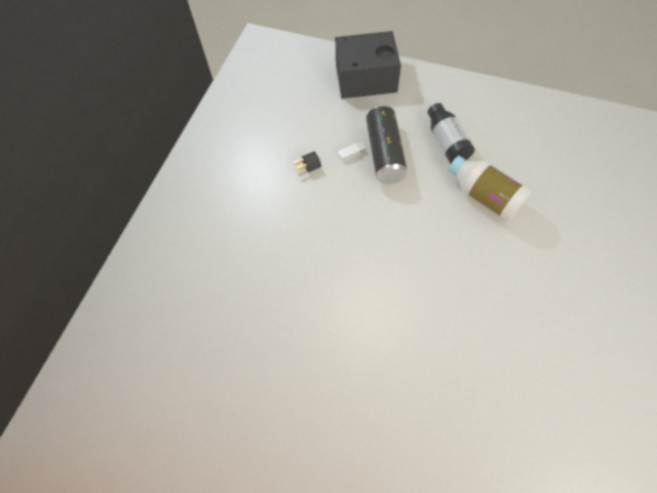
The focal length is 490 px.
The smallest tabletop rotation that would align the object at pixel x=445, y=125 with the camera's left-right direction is 71 deg.
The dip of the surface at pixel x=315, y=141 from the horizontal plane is 0 deg.
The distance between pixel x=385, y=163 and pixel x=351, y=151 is 8.5 centimeters.
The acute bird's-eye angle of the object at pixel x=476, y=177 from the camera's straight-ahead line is 44 deg.
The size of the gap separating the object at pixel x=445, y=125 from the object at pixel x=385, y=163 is 5.7 centimeters.
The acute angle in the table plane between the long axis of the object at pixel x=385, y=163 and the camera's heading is 2 deg.
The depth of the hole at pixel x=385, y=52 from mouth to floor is 1.1 centimeters.
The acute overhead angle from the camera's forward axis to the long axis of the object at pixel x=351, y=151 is 67 deg.
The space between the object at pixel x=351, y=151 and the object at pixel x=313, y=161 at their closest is 3.9 centimeters.
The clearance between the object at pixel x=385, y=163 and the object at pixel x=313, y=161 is 8.8 centimeters.
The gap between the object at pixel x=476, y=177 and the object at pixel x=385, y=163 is 6.8 centimeters.
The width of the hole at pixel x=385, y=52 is 3.6 centimeters.
